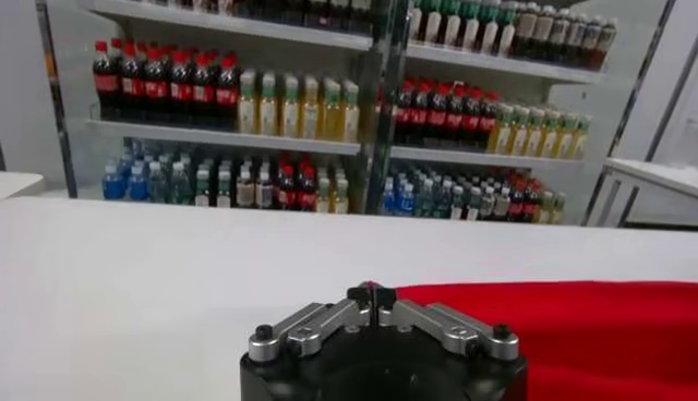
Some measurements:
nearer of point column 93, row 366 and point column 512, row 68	point column 93, row 366
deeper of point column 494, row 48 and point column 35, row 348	point column 494, row 48
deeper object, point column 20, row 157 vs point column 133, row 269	point column 20, row 157
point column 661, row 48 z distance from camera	2.03 m
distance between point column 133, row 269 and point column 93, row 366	0.12 m
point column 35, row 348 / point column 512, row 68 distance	1.50 m
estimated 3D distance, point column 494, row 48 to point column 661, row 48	1.44 m
